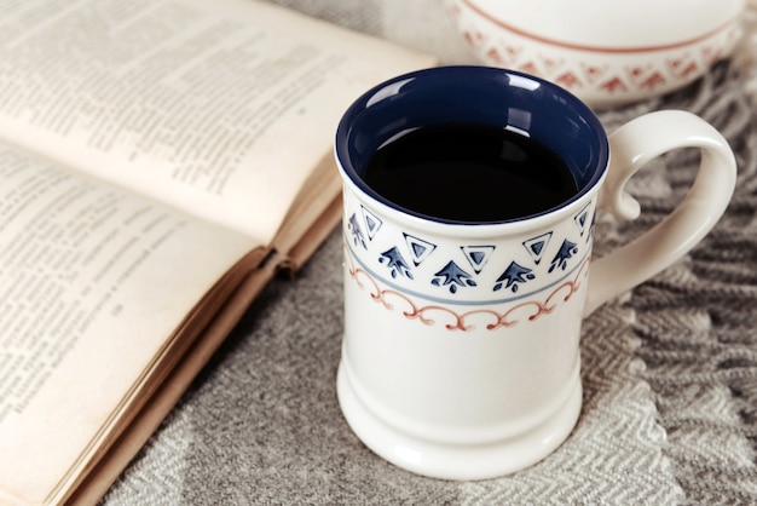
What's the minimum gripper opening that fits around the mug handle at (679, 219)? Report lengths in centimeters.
Probably around 3.6 cm.

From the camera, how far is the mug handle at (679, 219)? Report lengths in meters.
Roughly 0.503 m.

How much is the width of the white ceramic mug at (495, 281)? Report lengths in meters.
Just about 0.093 m.

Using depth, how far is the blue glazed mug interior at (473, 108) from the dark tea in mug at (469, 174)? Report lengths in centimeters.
Somewhere around 2.4 cm.

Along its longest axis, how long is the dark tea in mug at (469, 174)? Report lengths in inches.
It's about 2.6 in long.

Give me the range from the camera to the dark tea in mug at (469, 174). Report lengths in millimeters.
Depth: 482 mm.

